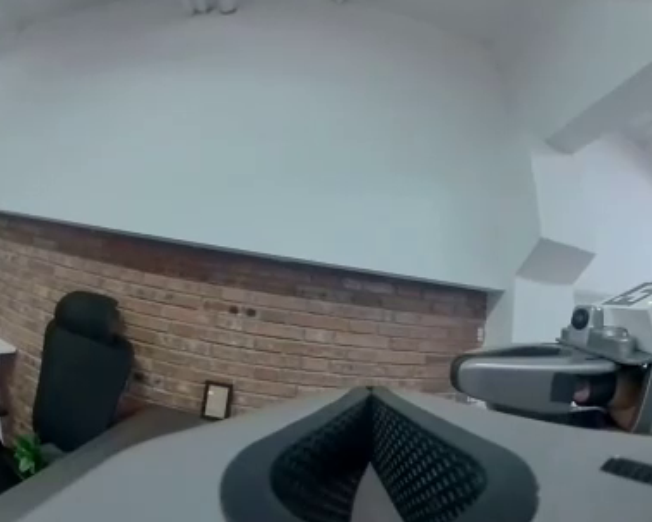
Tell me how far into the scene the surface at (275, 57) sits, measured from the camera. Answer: approximately 115.4 centimeters
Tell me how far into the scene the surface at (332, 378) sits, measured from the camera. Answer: approximately 105.6 centimeters
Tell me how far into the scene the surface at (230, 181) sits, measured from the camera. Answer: approximately 102.6 centimeters
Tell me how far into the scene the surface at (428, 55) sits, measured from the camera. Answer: approximately 123.0 centimeters
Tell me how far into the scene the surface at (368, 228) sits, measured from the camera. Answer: approximately 102.2 centimeters
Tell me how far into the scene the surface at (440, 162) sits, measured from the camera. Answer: approximately 109.7 centimeters
